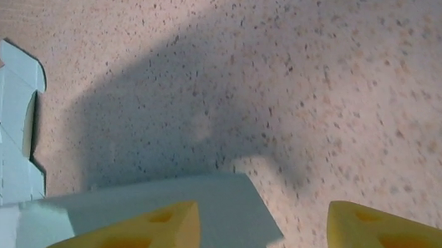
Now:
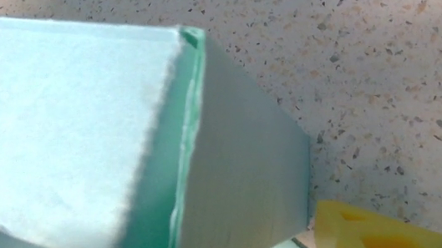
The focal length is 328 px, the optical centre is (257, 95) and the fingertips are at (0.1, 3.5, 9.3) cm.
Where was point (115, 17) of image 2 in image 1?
[112, 125]
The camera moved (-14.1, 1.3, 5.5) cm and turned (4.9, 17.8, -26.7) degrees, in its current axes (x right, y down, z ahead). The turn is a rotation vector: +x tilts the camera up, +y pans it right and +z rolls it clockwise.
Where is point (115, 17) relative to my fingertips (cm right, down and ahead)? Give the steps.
Same point in image 1: (112, 125)
Lens distortion: small
Corrected for the turn = (112, 125) rotated by (-4.9, -17.8, 26.7) degrees = (-36, 51)
Disparity in x = -36 - 115 = -151 px
Pixels from centre = -36 - 257 = -293 px
Depth = (focal length * move right - pixels from centre * move ahead) / disparity = (328 * (-14.1) - (-293) * 5.5) / (-151) = (-4624.8 - (-1611.5)) / (-151) = -3013.3 / (-151) = 20.0 cm
Right of the camera = (x - centre x) * depth / focal length = (115 - 257) * 20.0 / 328 = -8.7 cm
Down from the camera = (y - centre y) * depth / focal length = (17 - 95) * 20.0 / 328 = -4.8 cm
From the fingertips = (right, down, depth) - fingertips = (-8.7, -4.8, 20.0) - (0.1, 3.5, 9.3) = (-8.8, -8.3, 10.7) cm
If I closed now, would that point be between the fingertips? no
